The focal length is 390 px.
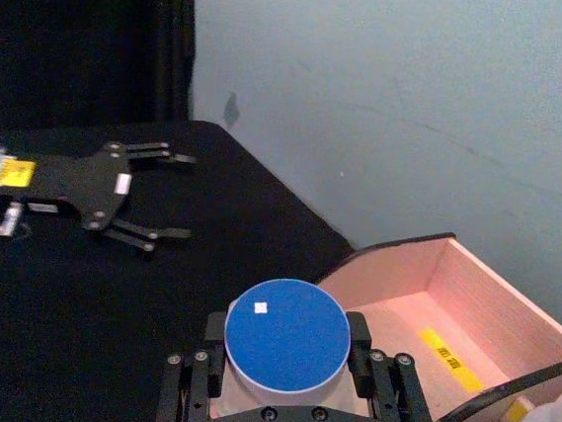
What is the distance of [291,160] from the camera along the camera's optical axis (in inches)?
24.09

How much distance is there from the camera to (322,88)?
512 millimetres

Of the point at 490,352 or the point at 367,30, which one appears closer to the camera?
the point at 490,352

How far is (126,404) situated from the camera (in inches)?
11.62

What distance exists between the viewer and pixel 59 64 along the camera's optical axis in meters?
0.751

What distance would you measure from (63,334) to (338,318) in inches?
11.62

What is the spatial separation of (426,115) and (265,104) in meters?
0.328

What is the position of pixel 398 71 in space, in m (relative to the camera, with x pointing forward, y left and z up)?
(0.400, -0.120, 0.143)

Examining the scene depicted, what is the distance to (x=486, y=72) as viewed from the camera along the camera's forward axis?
0.323 m

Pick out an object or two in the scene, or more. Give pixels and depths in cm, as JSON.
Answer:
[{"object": "blue lid", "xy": [287, 335], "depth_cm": 14.2}]

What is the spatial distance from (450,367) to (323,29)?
40.6 centimetres

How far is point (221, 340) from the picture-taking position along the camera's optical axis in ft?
0.467

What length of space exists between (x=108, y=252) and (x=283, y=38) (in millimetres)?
385

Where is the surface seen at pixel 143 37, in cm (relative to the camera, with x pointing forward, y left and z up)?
(81.6, 29.5, 37.4)

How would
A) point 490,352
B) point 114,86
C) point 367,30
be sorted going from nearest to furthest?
point 490,352, point 367,30, point 114,86

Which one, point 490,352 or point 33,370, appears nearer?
point 490,352

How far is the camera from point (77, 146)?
2.163 ft

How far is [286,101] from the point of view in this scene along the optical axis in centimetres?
59.1
